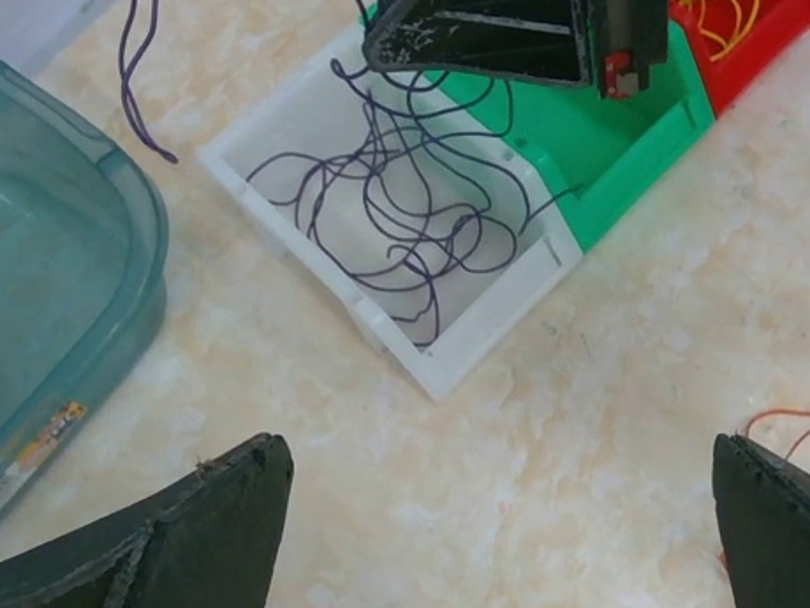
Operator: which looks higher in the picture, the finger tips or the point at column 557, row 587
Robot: the finger tips
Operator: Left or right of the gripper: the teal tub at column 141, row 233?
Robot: left
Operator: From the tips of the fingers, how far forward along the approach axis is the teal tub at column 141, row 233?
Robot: around 8.6 in
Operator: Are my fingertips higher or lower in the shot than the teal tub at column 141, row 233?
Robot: lower
